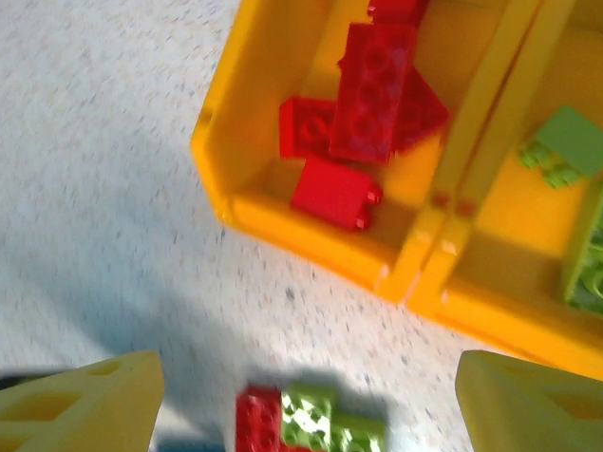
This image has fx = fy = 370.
**Question:** Say the depth of the surface at (427, 89).
**Answer:** 19.3 centimeters

**Question:** Please compare the surface at (534, 440) and the surface at (174, 406) and say which is nearer to the camera.
**Answer:** the surface at (534, 440)

**Question:** quick check: the surface at (520, 17) or the surface at (136, 406) closer to cam?
**Answer:** the surface at (136, 406)

